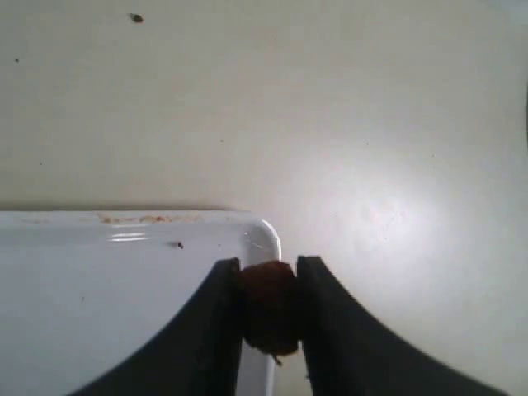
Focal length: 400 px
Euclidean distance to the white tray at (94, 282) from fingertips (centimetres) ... 10.9
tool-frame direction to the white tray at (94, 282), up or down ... down
